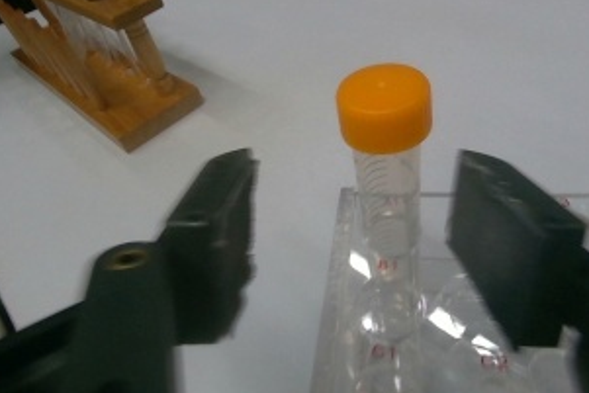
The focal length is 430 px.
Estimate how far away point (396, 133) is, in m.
0.09
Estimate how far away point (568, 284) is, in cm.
7.0
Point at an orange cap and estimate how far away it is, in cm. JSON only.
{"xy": [384, 98], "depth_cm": 8.9}
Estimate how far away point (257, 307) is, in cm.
19.4
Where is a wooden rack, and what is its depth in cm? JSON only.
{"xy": [120, 87], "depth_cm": 33.5}
